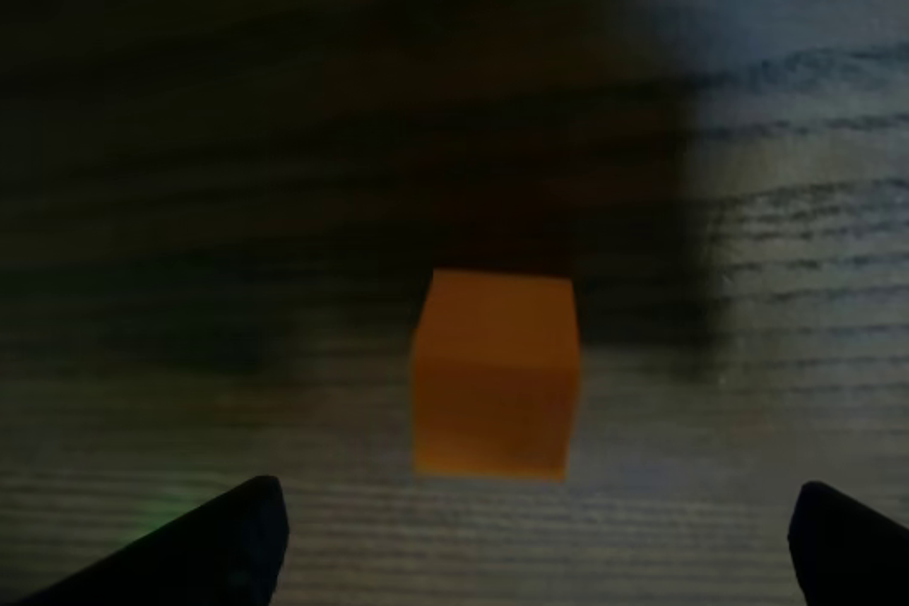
the orange cube left-right offset from the fingertips	left: 0.006m
Camera frame vertical offset sign from the tool axis for the orange cube	up
